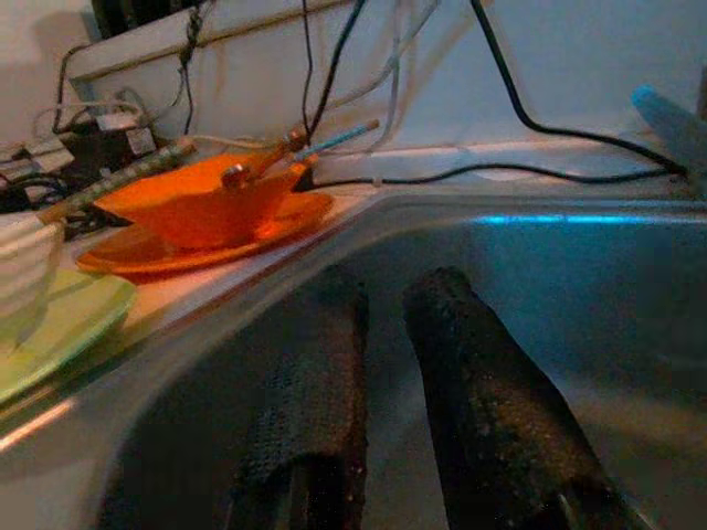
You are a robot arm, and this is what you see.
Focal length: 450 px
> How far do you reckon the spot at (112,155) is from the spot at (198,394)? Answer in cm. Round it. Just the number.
52
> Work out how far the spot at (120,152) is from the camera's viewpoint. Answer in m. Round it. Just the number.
0.63
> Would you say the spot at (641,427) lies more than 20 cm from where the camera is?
yes
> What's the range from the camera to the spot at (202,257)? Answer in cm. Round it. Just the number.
35
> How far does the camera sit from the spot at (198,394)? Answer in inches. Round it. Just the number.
9
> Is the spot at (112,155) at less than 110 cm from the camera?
yes
